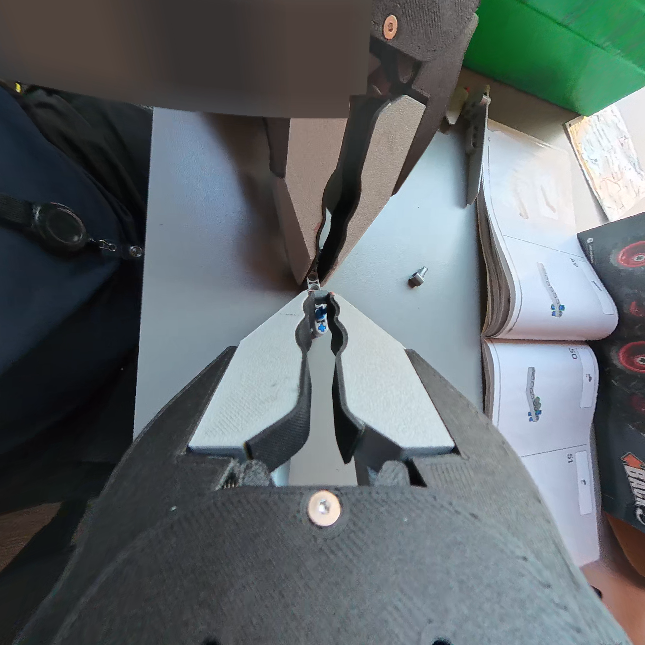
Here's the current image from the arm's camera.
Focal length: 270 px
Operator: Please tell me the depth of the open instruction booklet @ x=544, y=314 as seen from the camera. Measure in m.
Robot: 0.205 m
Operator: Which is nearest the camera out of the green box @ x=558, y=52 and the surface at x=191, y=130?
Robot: The surface at x=191, y=130
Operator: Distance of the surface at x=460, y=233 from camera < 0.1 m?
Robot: No
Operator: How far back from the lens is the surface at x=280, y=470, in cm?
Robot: 15.7 cm
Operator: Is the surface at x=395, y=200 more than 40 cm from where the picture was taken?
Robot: No
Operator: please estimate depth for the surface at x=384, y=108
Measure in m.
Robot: 0.116 m
